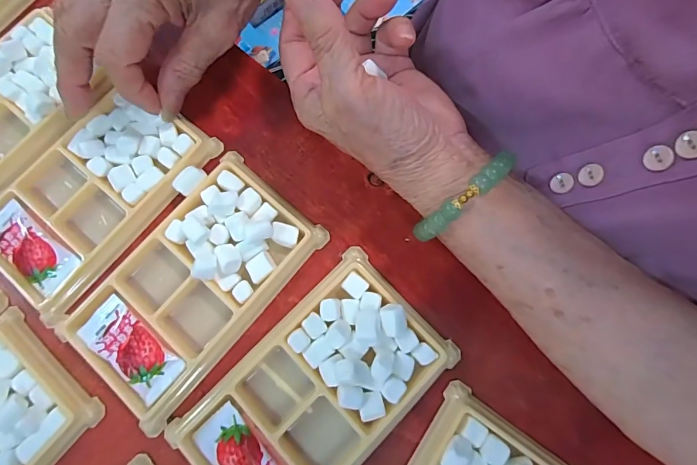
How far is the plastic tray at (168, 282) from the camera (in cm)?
22.1
